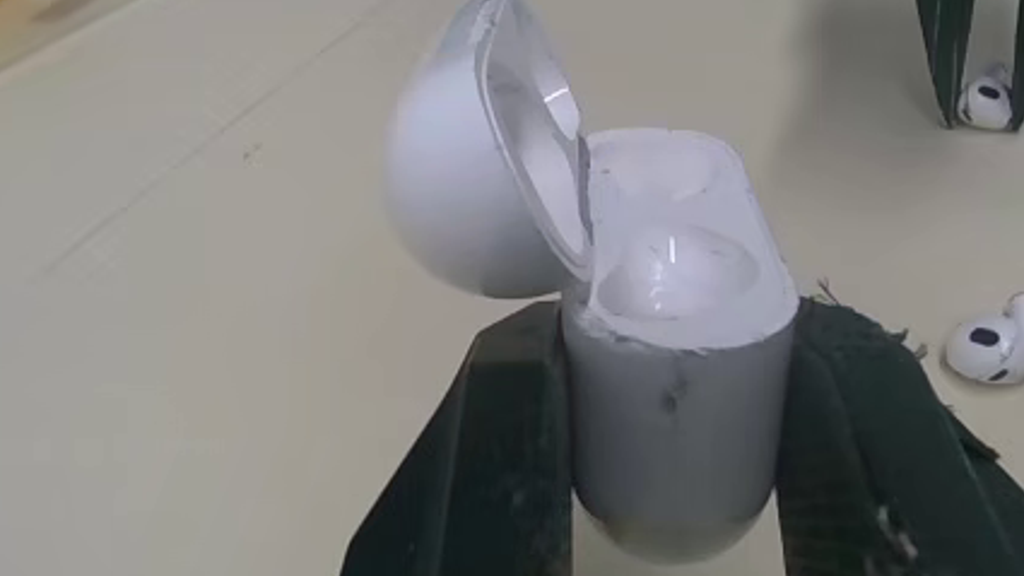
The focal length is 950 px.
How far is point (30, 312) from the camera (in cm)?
26.8
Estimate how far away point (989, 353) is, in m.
0.198
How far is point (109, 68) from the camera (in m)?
0.418
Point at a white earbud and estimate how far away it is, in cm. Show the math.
Location: (993, 348)
Opposite edges: (984, 320), (1018, 381)
Span in pixels = sqrt((1018 - 984)**2 + (381 - 320)**2) = 70 px
True span ~ 1.4 cm
Depth = focal length * true span / span in pixels = 950 * 1.4 / 70 = 19.0 cm
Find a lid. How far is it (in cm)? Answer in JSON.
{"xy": [485, 148], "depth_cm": 8.0}
